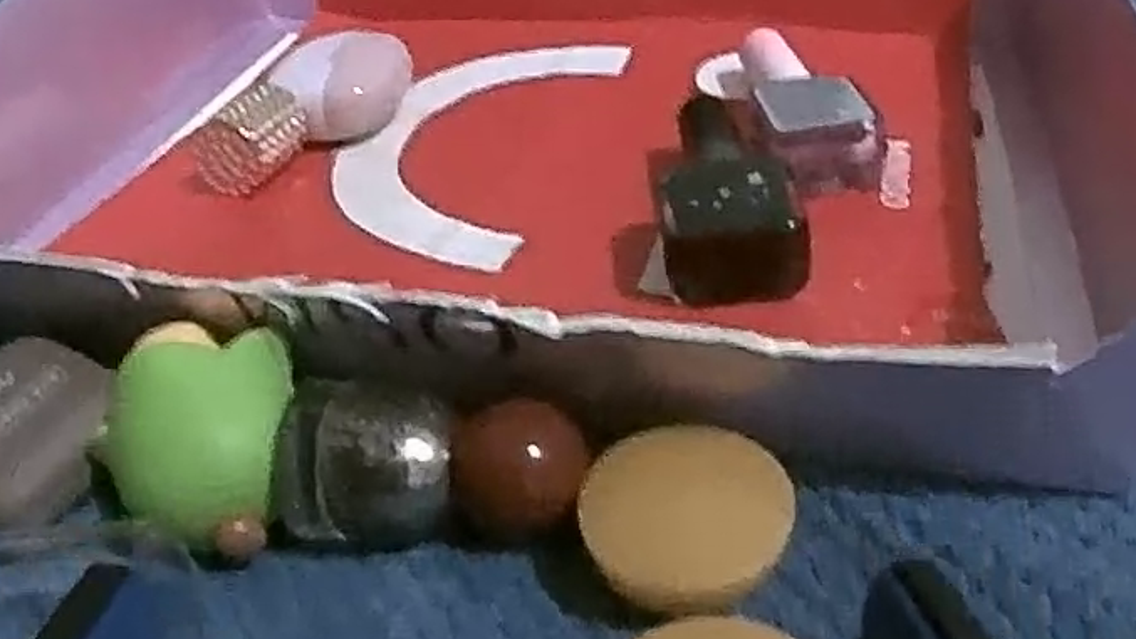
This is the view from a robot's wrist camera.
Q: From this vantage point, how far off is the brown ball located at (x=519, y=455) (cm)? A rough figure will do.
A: 18
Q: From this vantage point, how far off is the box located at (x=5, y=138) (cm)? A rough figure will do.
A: 29
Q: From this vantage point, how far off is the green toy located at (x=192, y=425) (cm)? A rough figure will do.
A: 19
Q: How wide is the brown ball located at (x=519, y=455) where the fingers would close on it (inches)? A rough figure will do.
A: 1
